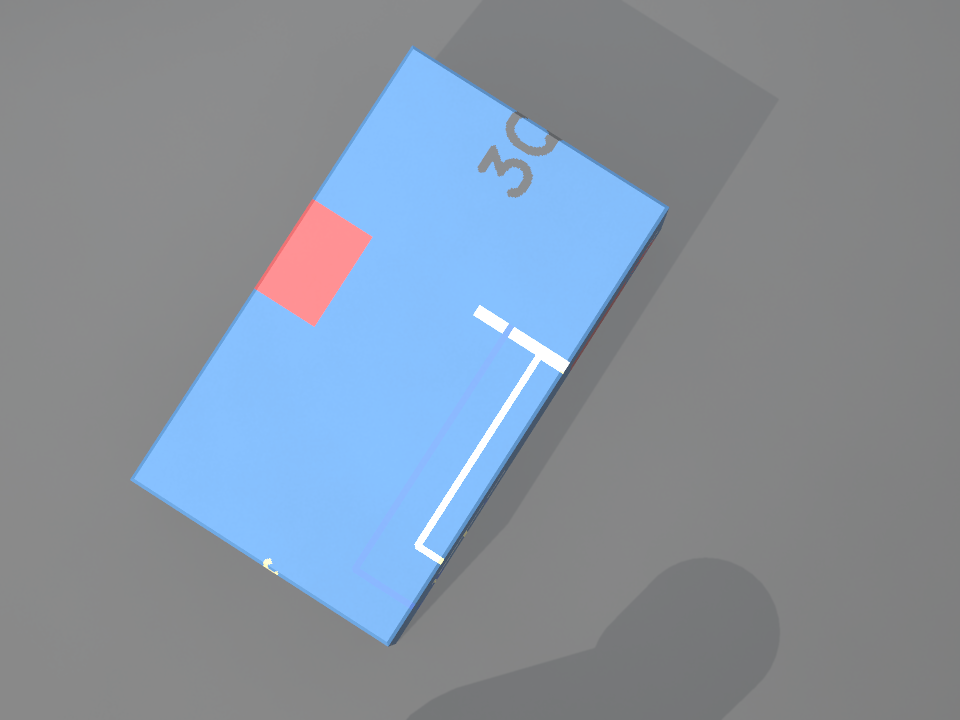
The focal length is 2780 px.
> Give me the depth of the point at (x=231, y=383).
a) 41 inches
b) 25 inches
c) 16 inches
b
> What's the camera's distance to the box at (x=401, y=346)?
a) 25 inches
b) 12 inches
a
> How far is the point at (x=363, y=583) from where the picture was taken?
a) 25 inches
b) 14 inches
a
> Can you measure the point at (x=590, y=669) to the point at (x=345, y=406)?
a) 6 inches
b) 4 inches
b
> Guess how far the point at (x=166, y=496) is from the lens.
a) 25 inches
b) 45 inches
a
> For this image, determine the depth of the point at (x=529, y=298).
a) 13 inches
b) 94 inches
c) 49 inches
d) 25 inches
d
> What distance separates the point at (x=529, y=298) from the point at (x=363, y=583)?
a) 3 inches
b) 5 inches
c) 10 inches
a
